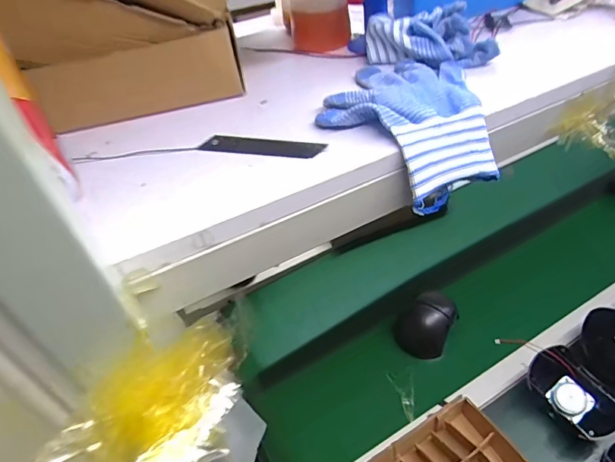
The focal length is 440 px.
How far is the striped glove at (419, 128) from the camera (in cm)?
37.7
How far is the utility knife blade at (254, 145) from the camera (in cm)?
34.0
